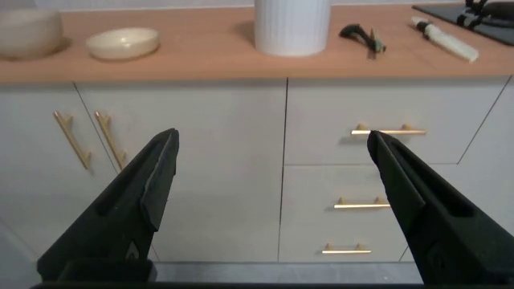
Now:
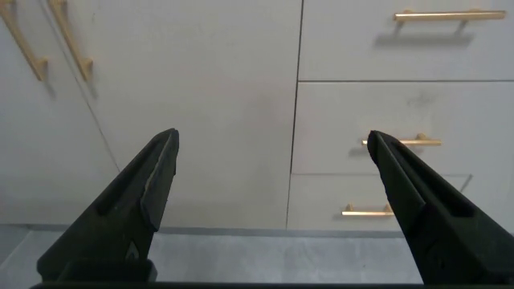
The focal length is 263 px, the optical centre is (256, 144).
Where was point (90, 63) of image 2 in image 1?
[124, 154]
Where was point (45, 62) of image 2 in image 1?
[89, 154]
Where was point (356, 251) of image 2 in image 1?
[337, 276]
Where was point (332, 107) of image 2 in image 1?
[310, 182]
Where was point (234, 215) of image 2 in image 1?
[235, 252]
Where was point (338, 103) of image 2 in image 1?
[315, 179]
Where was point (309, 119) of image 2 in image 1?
[293, 189]
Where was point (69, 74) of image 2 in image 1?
[107, 161]
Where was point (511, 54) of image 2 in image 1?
[440, 149]
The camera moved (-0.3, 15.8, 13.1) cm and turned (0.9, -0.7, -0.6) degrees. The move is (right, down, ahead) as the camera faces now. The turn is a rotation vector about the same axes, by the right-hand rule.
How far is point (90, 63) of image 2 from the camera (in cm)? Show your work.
Match in image 1: (124, 154)
Lens distortion: small
With the camera's turn undone = (124, 154) rotated by (-0.9, 0.7, 0.6) degrees = (128, 157)
Shift in y = 157 - 63 = 94 px
Pixels from centre = 157 - 144 = 13 px
Depth = (focal length * move down - pixels from centre * move ahead) / shift = (263 * 15.8 - 13 * 13.1) / 94 = (4155.4 - 170.3) / 94 = 3985.1 / 94 = 42.4 cm
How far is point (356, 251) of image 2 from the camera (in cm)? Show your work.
Match in image 1: (337, 276)
Lens distortion: small
With the camera's turn undone = (337, 276) rotated by (-0.9, 0.7, 0.6) degrees = (340, 283)
Shift in y = 283 - 251 = 32 px
Pixels from centre = 283 - 144 = 139 px
Depth = (focal length * move down - pixels from centre * move ahead) / shift = (263 * 15.8 - 139 * 13.1) / 32 = (4155.4 - 1820.9) / 32 = 2334.5 / 32 = 73.0 cm
